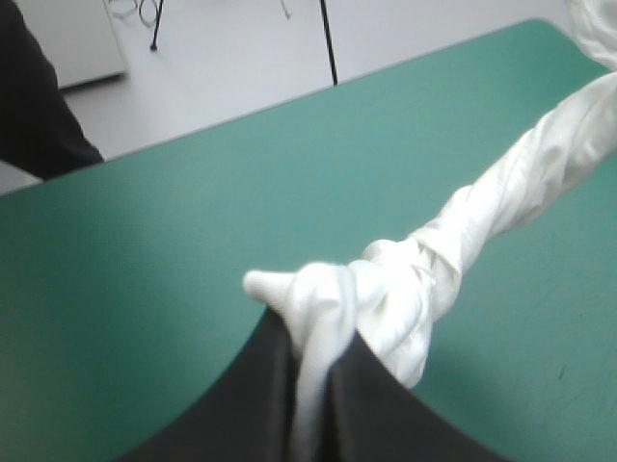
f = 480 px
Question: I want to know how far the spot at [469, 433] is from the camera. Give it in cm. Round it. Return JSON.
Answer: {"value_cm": 47}

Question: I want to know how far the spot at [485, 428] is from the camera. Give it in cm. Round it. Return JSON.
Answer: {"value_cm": 47}

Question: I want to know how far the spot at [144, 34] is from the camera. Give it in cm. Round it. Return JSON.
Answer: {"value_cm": 209}

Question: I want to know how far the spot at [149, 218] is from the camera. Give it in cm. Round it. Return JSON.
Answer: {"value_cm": 62}

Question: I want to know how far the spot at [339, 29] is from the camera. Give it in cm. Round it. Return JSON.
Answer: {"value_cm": 214}

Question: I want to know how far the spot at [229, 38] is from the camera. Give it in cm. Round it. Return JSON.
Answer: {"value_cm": 208}

